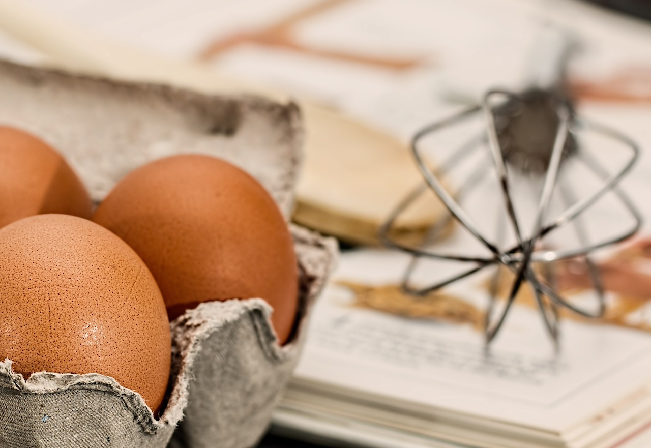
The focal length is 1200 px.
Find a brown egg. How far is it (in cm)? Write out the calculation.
Position in the image: (206, 235)
Edge pixels: (120, 182), (296, 292)
Size in pixels = √((296 - 120)² + (292 - 182)²) = 208 px
Actual size ≈ 4.3 cm
Depth = focal length · actual size / size in pixels = 1200 · 4.3 / 208 = 24.8 cm
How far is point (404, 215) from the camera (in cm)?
36.9
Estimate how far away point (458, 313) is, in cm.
33.7
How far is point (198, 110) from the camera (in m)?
0.30
